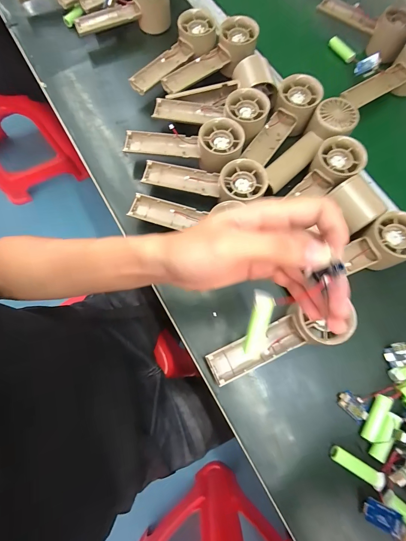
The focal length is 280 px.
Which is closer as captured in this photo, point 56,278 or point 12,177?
point 56,278

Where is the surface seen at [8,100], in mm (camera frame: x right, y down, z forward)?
(-615, -538, 859)

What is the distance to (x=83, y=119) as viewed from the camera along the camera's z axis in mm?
431

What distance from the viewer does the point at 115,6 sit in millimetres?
448

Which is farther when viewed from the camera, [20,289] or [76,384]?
[76,384]

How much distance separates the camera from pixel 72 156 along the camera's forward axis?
108.6cm

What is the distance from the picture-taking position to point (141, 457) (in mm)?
409

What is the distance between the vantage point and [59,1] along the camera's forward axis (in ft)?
1.55

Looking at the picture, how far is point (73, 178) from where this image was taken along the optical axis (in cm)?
121.1

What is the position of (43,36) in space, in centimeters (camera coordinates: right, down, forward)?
(-29.0, -42.7, 49.6)

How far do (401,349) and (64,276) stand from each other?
372 mm

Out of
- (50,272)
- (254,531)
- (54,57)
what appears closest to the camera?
(50,272)

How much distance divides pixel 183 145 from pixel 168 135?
0.03 m

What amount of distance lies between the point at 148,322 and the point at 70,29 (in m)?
0.55

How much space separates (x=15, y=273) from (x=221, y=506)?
932 millimetres

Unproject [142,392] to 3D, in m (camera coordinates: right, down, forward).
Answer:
(-0.099, 0.200, 0.456)

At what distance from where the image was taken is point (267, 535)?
29.28 inches

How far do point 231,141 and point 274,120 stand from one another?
0.08 m

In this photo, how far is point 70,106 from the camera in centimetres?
43.8

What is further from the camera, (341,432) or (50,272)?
(341,432)

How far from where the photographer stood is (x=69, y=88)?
1.466 ft

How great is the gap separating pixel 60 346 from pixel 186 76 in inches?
17.57

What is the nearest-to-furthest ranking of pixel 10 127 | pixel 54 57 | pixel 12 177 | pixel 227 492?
pixel 54 57 → pixel 227 492 → pixel 12 177 → pixel 10 127
